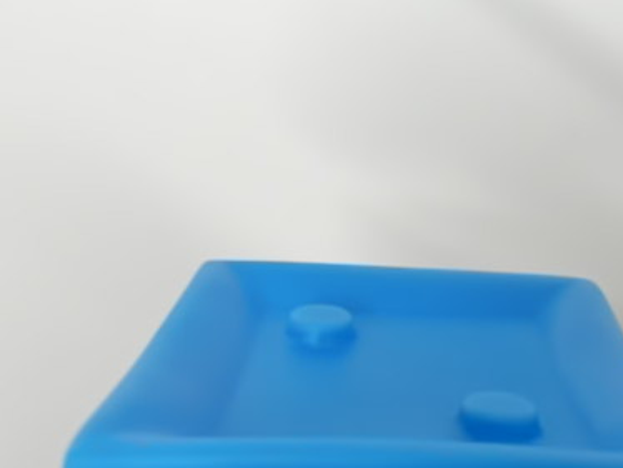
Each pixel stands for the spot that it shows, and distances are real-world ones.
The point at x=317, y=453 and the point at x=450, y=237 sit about 14 cm from each other.
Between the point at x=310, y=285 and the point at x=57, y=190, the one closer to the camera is the point at x=310, y=285.
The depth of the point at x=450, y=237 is 20 cm.
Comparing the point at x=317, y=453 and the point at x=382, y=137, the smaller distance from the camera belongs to the point at x=317, y=453.
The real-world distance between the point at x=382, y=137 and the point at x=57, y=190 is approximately 8 cm.
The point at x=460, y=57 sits 19 cm from the camera.
